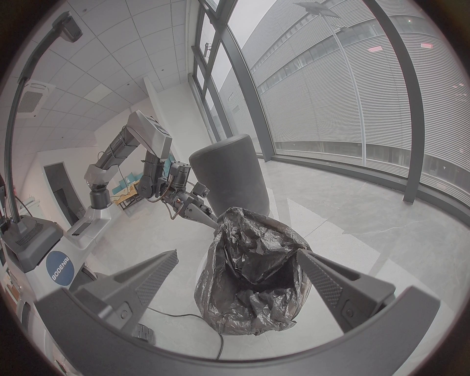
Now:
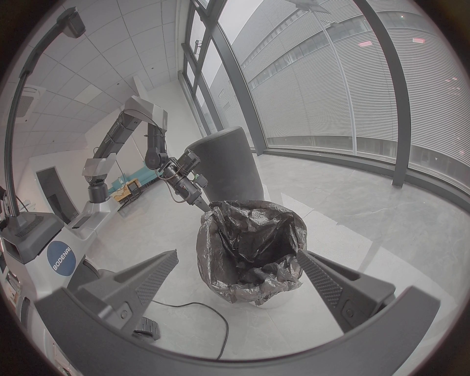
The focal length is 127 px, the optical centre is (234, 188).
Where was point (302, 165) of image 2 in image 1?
[310, 174]
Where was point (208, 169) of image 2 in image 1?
[212, 180]
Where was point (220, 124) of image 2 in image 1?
[229, 128]
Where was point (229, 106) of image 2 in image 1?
[238, 110]
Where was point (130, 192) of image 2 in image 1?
[136, 192]
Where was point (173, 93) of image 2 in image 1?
[182, 95]
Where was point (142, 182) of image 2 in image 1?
hidden
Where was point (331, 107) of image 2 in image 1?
[343, 115]
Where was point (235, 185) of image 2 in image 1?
[240, 197]
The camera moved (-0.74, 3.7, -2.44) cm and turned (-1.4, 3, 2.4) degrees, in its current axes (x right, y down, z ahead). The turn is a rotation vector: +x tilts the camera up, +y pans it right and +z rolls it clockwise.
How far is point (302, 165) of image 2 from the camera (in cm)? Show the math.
In image 1: (310, 174)
Lens distortion: too large to triangulate
Depth ~ 98.4 cm
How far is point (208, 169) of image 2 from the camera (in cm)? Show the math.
In image 1: (212, 180)
Lens distortion: small
Corrected for the turn = (212, 180) rotated by (1.4, -3, -2.4) degrees = (205, 178)
Parallax in y = 178 - 169 = 9 px, too small to triangulate
Depth ~ 53.7 cm
